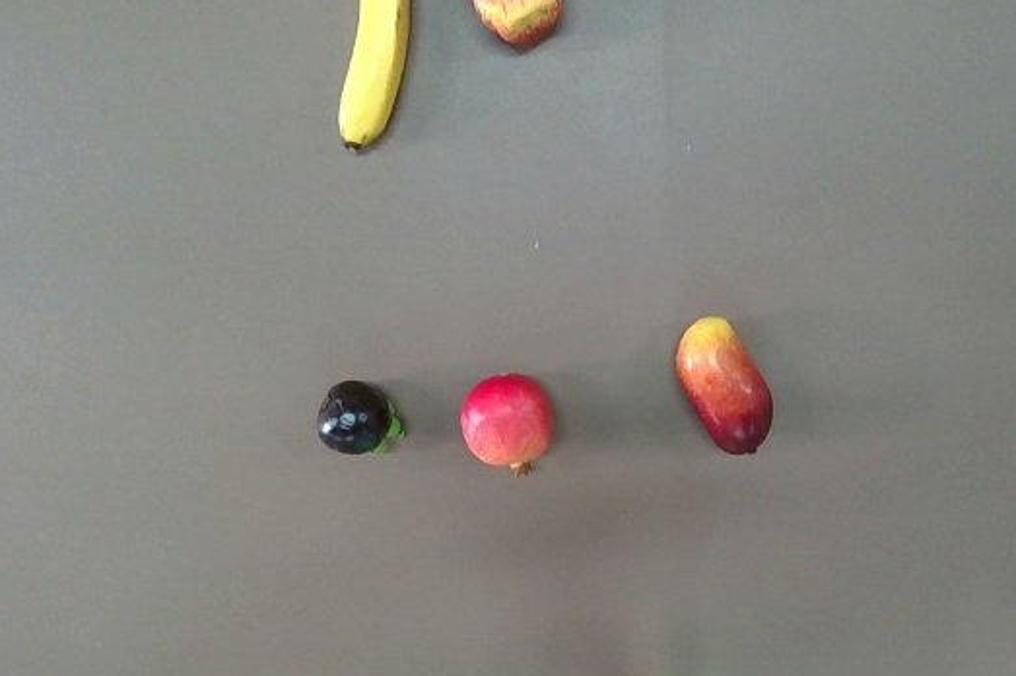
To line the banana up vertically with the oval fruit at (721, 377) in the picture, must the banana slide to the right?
yes
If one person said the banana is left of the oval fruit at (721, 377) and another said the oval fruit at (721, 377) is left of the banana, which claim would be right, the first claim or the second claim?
the first claim
